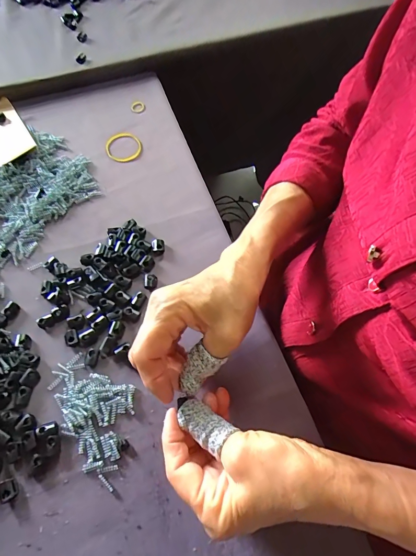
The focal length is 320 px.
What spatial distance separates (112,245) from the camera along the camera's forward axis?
0.340m

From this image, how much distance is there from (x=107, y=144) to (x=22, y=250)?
17.4cm

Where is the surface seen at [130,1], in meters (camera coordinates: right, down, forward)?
(-0.135, -0.481, 0.564)

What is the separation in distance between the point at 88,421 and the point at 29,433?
0.152ft

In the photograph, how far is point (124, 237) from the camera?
13.54 inches

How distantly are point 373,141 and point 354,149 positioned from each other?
2.1 centimetres

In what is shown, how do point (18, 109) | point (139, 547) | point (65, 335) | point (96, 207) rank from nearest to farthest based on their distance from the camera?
point (139, 547), point (65, 335), point (96, 207), point (18, 109)

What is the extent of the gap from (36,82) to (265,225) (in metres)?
0.427

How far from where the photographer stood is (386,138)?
0.756 feet

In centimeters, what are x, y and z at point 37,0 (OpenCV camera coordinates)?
(-30.4, -49.4, 57.6)

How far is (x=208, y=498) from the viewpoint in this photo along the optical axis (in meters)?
0.195

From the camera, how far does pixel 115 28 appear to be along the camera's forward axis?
0.519 metres

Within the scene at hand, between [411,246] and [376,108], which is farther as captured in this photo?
[376,108]

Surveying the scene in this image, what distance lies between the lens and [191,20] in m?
0.533

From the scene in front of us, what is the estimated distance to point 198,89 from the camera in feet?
1.745

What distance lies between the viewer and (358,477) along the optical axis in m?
0.191

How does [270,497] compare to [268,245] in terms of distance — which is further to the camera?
[268,245]

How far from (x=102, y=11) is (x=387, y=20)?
1.683 ft

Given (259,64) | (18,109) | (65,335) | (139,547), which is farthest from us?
(259,64)

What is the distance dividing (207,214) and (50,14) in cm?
51.4

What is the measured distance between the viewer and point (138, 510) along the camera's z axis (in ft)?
0.786

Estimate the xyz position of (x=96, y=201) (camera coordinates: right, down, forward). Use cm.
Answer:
(-13.0, -8.9, 37.8)

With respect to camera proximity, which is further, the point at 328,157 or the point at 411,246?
the point at 328,157
